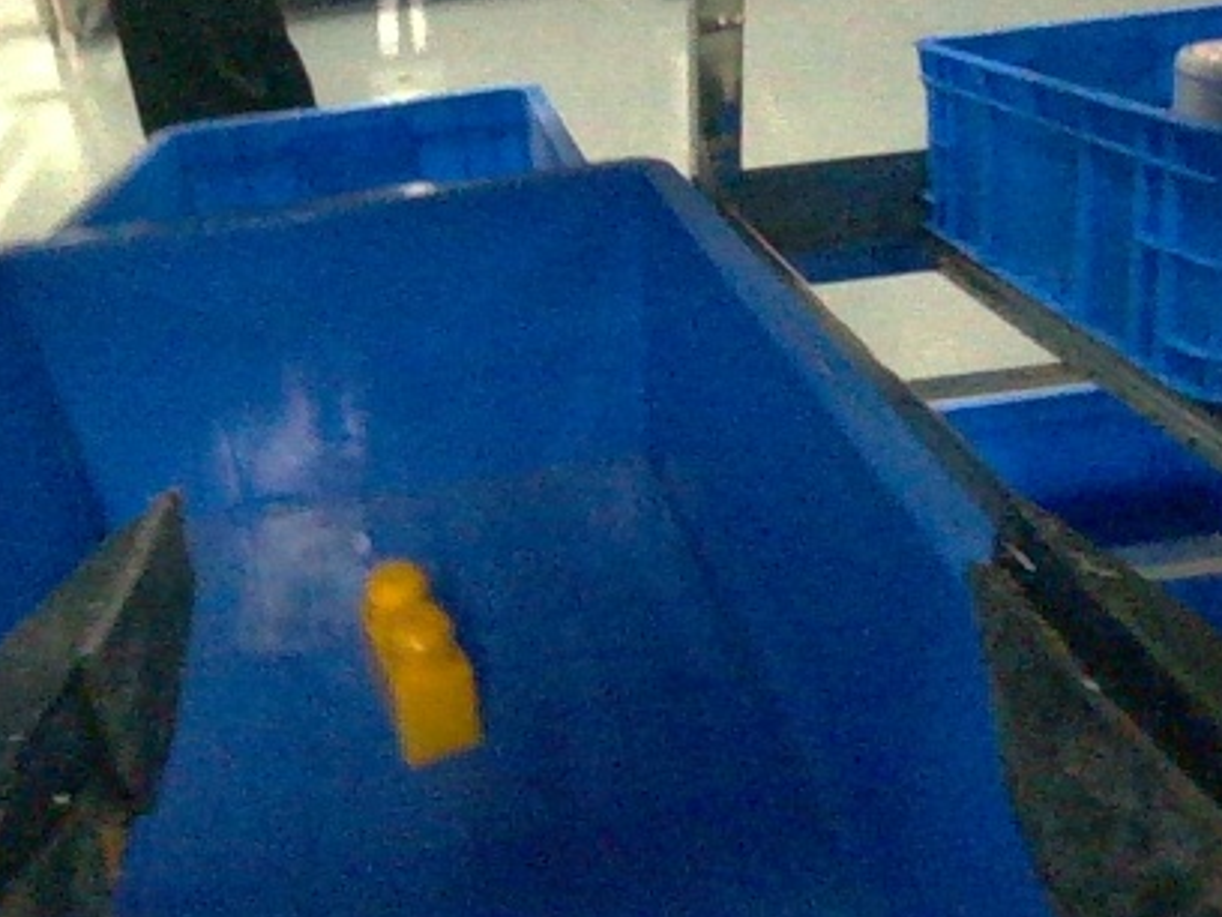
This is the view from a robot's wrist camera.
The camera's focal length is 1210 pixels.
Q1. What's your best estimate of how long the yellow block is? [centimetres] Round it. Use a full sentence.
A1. The overall length of the yellow block works out to 8 cm.

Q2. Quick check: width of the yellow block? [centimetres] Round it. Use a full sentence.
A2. The true width of the yellow block is 4 cm.

